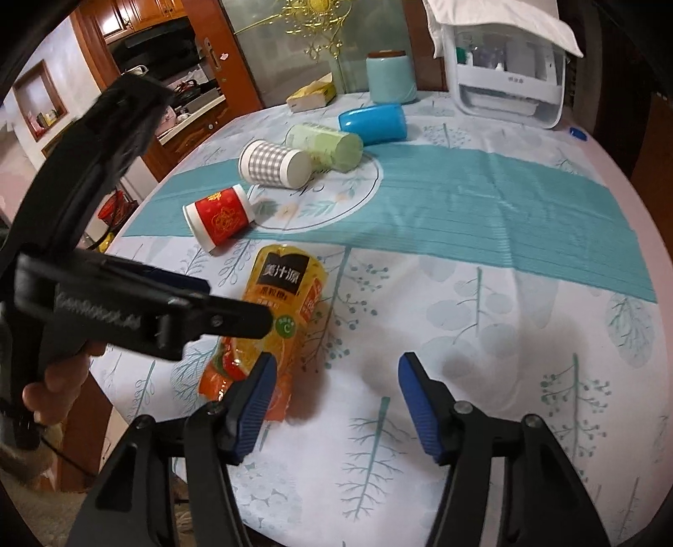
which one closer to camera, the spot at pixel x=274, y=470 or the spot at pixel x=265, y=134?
The spot at pixel x=274, y=470, it seems.
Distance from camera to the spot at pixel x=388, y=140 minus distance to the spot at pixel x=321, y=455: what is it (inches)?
The spot at pixel x=388, y=140 is 8.2 in farther back.
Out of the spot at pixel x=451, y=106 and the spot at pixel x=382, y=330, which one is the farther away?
The spot at pixel x=451, y=106 is the farther one.
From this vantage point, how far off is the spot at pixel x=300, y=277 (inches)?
Estimated at 7.2 in.
